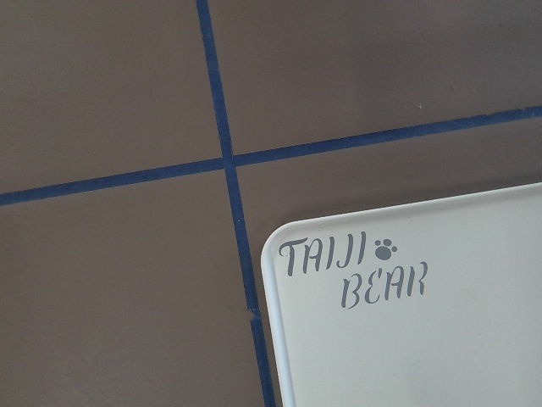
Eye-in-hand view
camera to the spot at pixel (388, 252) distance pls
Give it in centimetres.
Its depth is about 35.3 centimetres.
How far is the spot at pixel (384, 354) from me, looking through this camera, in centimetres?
Maybe 35.5 centimetres.
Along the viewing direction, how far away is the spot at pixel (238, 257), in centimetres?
Maybe 35.0 centimetres.
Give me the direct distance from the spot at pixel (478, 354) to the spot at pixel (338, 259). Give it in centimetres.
That's roughly 15.7 centimetres.
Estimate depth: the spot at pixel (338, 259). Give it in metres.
About 0.351 metres.
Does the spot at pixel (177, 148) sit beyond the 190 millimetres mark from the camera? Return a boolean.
True
